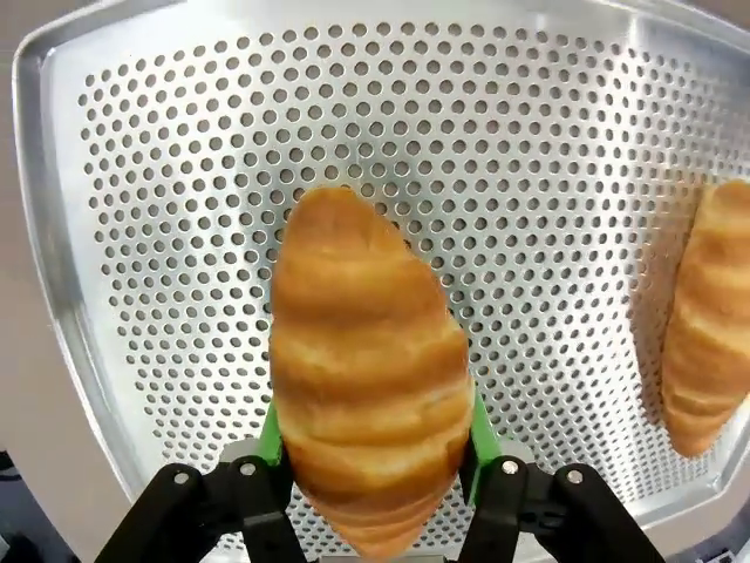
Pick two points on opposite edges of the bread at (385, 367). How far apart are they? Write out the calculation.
Real span ≈ 5.3 cm
Endpoints: (273, 383), (467, 357)
Span in pixels = √((467 - 273)² + (383 - 357)²) = 196 px
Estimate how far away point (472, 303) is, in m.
0.16
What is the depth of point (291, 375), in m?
0.11
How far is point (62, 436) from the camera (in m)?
0.18
